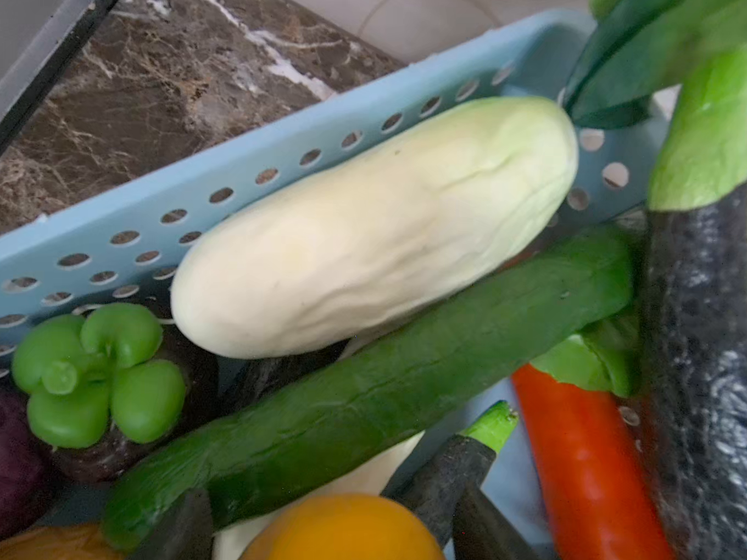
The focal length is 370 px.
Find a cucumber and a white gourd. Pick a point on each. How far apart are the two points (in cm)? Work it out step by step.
Cucumber: at (269, 453), depth: about 9.7 cm
White gourd: at (364, 242), depth: about 10.0 cm
Difference across the image: about 5.8 cm
Depth difference = 10.0 - 9.7 = 0.3 cm
Distance = sqrt(difference across the image^2 + depth difference^2) = sqrt(5.8^2 + 0.3^2) = 5.8 cm
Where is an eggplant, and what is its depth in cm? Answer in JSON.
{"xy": [716, 455], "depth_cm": 10.4}
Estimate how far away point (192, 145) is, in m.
0.187
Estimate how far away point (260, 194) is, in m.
0.113
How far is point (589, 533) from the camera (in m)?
0.139
